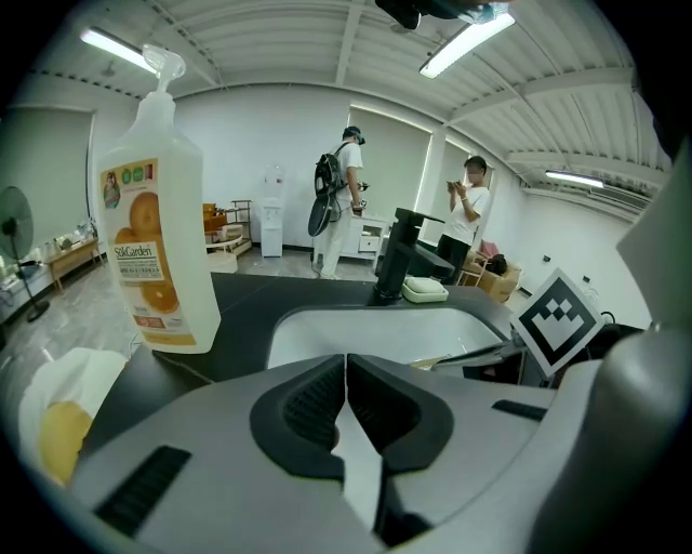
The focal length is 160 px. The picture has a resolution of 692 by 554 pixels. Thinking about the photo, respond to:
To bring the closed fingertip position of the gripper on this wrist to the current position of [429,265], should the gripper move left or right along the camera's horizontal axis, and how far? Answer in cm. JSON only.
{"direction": "right", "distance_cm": 11.6}

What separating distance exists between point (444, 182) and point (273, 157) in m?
3.262

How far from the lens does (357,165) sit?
1.427m

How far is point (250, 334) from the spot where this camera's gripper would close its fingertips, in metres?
0.168

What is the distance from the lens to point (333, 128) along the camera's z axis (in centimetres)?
212.7

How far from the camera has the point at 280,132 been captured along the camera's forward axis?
6.607 feet

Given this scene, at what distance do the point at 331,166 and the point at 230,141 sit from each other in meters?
2.067

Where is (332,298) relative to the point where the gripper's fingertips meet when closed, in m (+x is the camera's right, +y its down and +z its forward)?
(-0.032, -0.006, 0.208)

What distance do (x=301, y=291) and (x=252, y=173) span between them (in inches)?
113.92

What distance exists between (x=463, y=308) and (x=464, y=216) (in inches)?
65.67

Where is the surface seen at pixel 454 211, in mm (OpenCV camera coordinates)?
(1257, -717, 1601)

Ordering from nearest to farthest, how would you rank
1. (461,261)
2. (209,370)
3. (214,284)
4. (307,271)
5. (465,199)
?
1. (209,370)
2. (214,284)
3. (465,199)
4. (461,261)
5. (307,271)

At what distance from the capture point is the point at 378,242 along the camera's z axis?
8.346ft

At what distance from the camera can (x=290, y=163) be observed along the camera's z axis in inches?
89.45

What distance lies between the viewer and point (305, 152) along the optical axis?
2232 millimetres

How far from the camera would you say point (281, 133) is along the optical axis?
79.71 inches

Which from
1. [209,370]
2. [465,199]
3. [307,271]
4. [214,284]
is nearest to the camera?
[209,370]

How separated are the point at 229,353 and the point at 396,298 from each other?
0.321 m

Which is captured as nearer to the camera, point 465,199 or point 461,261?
point 465,199

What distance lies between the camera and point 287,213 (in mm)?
2596

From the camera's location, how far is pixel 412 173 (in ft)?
8.833

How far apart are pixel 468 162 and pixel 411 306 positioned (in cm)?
194.0

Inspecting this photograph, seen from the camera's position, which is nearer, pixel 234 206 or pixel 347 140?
pixel 347 140

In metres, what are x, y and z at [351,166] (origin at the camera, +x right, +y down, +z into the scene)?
(0.069, -1.051, 1.420)

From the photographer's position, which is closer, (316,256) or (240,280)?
(240,280)

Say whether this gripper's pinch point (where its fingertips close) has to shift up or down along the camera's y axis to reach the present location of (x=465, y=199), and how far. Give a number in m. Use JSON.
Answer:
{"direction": "up", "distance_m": 0.827}

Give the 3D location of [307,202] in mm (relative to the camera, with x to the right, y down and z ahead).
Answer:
(-627, -1201, 2589)
